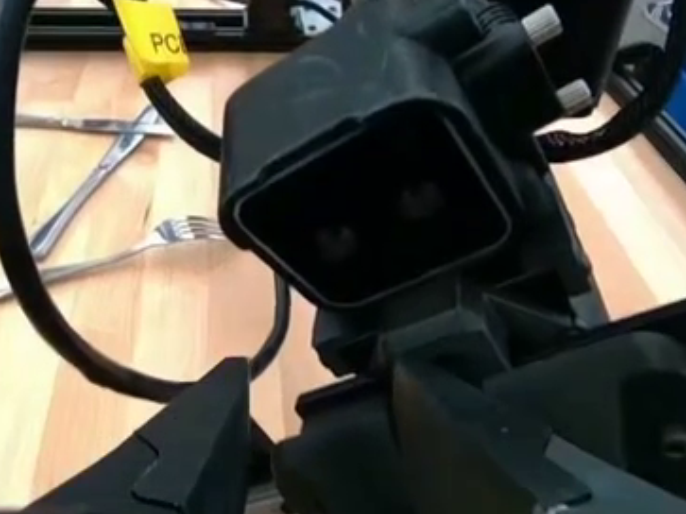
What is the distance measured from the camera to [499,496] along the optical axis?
7.1cm

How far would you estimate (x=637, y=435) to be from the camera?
10.2 centimetres

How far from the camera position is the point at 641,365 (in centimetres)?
10.0

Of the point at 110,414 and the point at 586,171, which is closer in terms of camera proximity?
the point at 110,414

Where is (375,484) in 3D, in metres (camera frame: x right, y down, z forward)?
(0.006, 0.042, 0.112)

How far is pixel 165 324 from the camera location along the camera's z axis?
15.92 inches

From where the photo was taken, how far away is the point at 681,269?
50.7 cm

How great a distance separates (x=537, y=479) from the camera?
6.6cm

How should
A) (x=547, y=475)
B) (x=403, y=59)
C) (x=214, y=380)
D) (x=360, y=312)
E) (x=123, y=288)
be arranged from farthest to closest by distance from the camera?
(x=123, y=288) → (x=360, y=312) → (x=403, y=59) → (x=214, y=380) → (x=547, y=475)

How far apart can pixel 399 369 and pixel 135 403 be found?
29.0cm

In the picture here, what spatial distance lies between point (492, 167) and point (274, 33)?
64.7 cm

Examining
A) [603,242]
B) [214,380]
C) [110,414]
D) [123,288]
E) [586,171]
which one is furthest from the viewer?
[586,171]

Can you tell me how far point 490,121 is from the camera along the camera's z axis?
118mm

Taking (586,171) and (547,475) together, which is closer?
(547,475)

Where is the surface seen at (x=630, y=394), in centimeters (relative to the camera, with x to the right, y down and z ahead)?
(4.4, 2.1, 10.0)

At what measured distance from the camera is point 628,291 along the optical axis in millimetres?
482

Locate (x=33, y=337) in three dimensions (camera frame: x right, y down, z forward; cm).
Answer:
(-20.4, 5.3, 38.2)

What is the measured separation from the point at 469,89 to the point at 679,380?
5.8 centimetres

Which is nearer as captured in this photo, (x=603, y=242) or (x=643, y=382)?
(x=643, y=382)

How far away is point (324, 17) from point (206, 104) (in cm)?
19.9

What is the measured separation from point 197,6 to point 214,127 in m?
0.28

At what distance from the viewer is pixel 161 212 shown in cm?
48.8

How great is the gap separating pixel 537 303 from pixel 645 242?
0.44 meters
